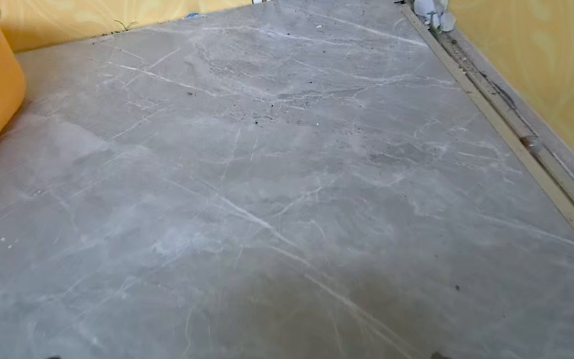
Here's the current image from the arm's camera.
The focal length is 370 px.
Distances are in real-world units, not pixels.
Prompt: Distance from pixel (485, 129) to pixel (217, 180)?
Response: 17.9 cm.

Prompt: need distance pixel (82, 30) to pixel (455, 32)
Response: 37.9 cm.

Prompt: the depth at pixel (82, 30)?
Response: 38.7 cm.

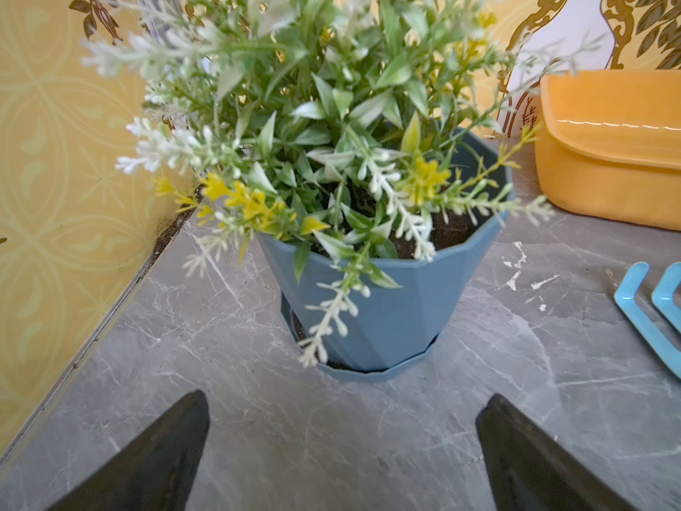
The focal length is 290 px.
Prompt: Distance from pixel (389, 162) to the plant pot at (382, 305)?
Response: 5.5 cm.

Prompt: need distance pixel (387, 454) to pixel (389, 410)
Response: 2.3 cm.

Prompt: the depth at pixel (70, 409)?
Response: 20.5 cm.

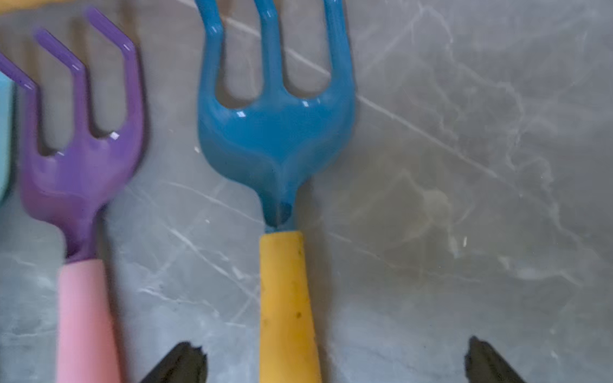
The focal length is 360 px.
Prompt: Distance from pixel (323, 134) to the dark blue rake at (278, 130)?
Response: 2.0 cm.

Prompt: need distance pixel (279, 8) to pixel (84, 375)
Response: 17.4 cm.

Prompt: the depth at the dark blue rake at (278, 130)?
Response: 16.2 cm.

